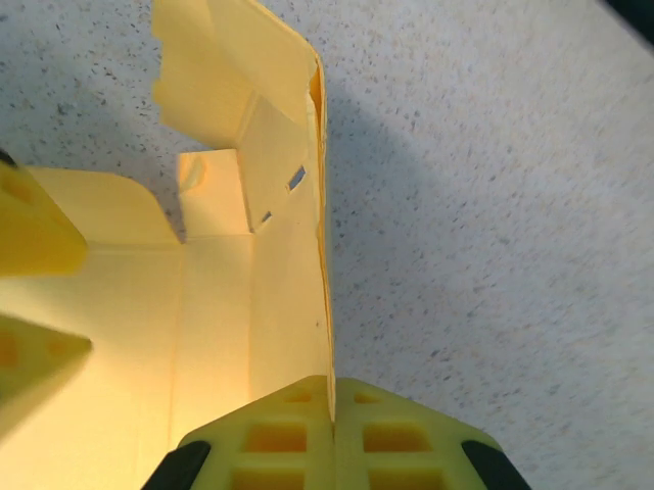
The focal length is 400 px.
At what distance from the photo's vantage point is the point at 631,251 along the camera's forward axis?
30.8cm

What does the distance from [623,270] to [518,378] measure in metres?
0.132

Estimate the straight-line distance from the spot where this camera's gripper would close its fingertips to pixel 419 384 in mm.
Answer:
158

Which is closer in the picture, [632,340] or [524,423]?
[524,423]

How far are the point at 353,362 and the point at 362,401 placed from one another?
0.501 ft

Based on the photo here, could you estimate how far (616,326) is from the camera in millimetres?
286

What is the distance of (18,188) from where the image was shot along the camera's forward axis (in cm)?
12.8

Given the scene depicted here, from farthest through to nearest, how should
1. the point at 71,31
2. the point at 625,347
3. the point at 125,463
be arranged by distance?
the point at 625,347, the point at 71,31, the point at 125,463

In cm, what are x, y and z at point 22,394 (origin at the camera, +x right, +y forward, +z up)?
(-7.0, 9.0, -3.3)

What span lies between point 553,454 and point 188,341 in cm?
23.1

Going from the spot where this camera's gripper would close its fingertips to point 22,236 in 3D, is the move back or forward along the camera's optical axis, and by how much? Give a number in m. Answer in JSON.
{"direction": "forward", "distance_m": 0.035}

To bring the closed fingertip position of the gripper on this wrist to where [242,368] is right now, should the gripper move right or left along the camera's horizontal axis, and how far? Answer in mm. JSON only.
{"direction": "left", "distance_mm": 47}

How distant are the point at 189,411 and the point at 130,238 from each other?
0.309 feet

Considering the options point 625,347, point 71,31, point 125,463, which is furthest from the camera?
point 625,347

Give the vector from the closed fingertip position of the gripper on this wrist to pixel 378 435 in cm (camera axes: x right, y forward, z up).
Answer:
(0.8, -2.1, 0.1)

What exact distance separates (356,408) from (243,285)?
0.506ft

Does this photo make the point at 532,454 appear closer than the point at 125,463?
No

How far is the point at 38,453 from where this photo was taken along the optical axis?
17.8 cm

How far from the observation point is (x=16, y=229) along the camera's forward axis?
0.410 ft

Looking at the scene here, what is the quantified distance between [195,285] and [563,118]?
31.4 centimetres

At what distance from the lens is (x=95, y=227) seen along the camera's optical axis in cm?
20.5

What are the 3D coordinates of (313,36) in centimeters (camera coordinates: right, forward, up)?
(-1.1, 27.8, 14.9)

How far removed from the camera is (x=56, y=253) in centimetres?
13.8

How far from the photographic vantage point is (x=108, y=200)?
0.693ft

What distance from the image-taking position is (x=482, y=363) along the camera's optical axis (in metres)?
0.249

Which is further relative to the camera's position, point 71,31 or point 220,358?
point 71,31

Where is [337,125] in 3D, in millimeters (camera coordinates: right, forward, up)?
(6, 265, 82)
